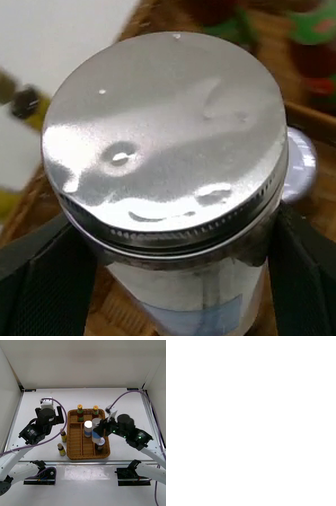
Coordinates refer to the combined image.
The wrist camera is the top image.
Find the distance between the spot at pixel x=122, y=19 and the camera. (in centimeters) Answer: It's about 55.8 cm away.
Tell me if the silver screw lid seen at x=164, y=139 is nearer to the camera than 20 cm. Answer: yes
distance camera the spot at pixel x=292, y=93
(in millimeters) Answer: Estimated at 437 mm.
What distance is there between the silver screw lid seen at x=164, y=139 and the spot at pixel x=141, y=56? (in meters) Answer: About 0.026 m apart.
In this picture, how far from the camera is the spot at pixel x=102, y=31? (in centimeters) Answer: 56.4 cm.
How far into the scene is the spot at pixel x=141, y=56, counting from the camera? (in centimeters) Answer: Roughly 11.0 cm from the viewpoint.
